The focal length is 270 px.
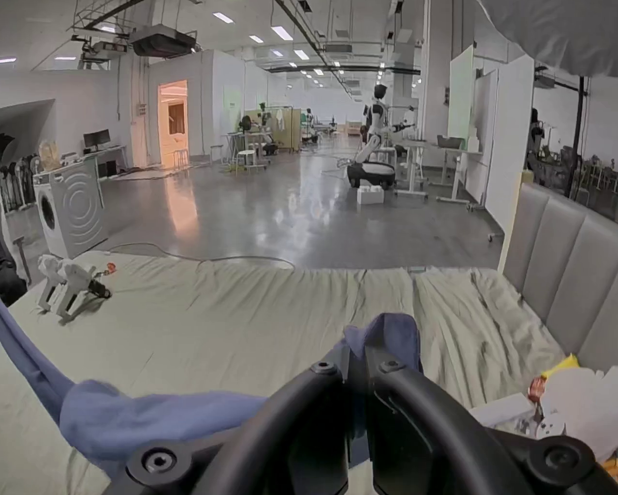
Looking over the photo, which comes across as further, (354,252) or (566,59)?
(354,252)

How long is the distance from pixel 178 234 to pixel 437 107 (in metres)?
4.959

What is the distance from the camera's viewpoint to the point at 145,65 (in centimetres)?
560.5

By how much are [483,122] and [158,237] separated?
13.133ft

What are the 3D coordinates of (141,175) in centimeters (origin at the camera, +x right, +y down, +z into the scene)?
(-411.2, -162.4, 582.0)

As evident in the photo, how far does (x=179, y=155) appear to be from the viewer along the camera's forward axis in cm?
633.5

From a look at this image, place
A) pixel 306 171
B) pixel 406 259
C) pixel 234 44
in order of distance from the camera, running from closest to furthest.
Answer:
pixel 406 259 < pixel 306 171 < pixel 234 44

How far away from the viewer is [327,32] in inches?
231.00

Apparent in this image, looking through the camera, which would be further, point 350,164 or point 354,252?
point 350,164

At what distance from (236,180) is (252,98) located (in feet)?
10.382

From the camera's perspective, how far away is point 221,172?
5458 millimetres

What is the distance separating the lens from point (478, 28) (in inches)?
151.86

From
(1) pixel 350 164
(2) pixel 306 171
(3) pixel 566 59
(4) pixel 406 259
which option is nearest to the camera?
(3) pixel 566 59

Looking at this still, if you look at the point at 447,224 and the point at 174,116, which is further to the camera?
the point at 174,116

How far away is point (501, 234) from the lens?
7.078 ft

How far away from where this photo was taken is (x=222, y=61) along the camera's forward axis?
5.753 meters

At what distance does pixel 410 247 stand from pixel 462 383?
1785 mm

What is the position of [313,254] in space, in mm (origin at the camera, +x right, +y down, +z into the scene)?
(34, 55, 2163)

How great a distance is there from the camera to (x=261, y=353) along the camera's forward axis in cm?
64.0

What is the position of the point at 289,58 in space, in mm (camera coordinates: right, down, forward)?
(-726, -4935, 6204)

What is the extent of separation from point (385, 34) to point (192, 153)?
581.3cm

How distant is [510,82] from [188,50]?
7181 millimetres

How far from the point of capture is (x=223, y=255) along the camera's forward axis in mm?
2233
